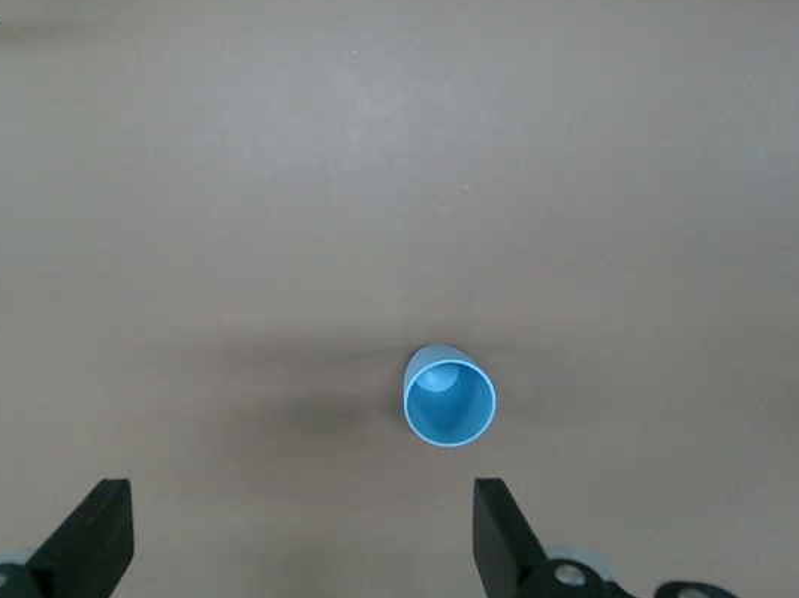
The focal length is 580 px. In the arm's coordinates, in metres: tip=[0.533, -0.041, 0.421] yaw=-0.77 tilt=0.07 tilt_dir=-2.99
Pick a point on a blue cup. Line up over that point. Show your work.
Blue cup: at (452, 402)
Where the gripper would land: (350, 272)
Error right in the picture: about 0.101 m
Error up in the picture: about -0.127 m
Picture right, in the arm's axes = (cos(yaw), sin(yaw)) = (cos(-0.77), sin(-0.77)) = (0.718, -0.696)
Picture up, in the arm's axes = (-sin(yaw), cos(yaw)) = (0.696, 0.718)
Move = error right * picture right + error up * picture up = 0.101 * (0.718, -0.696) + (-0.127) * (0.696, 0.718) = (-0.016, -0.161) m
Goal = tip + move = (0.533, -0.041) + (-0.016, -0.161) = (0.517, -0.202) m
Length of the move = sqrt((-0.016)^2 + (-0.161)^2) = 0.162 m
Lined up before moving (within 0.02 m)? 0.162 >= 0.02, so no
